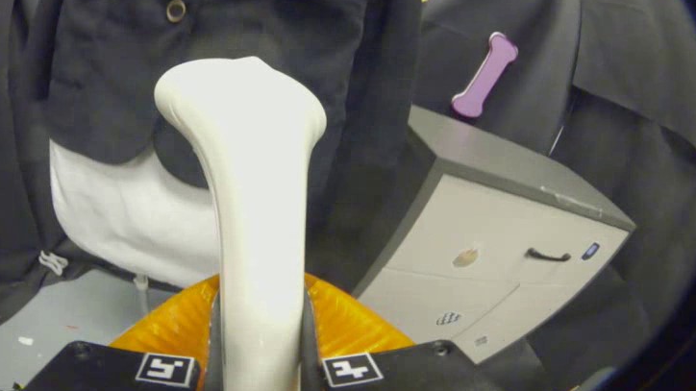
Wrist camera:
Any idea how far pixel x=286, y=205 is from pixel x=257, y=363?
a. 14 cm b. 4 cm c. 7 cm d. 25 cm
c. 7 cm
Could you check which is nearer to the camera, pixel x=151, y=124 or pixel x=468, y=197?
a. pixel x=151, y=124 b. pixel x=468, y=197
a. pixel x=151, y=124
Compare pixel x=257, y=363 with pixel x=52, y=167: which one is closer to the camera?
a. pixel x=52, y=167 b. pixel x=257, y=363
b. pixel x=257, y=363
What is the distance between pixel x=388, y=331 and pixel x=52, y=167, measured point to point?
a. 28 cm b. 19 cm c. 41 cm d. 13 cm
c. 41 cm
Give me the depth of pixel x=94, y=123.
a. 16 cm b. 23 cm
b. 23 cm
